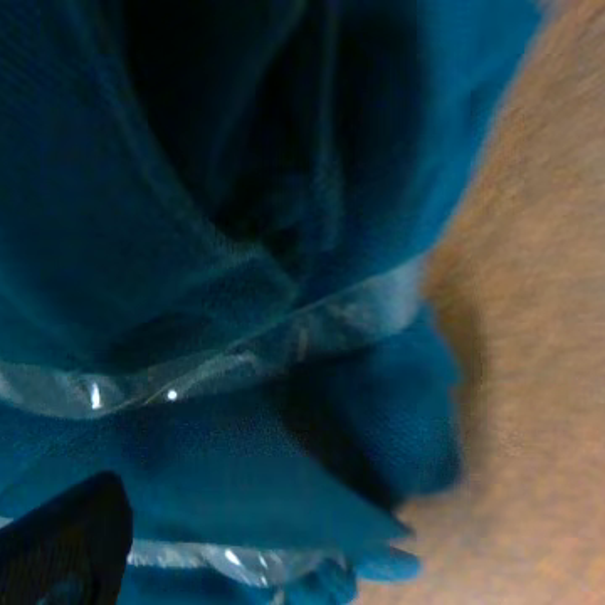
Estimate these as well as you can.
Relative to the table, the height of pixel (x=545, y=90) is 0 millimeters.
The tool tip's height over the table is 87 millimeters.
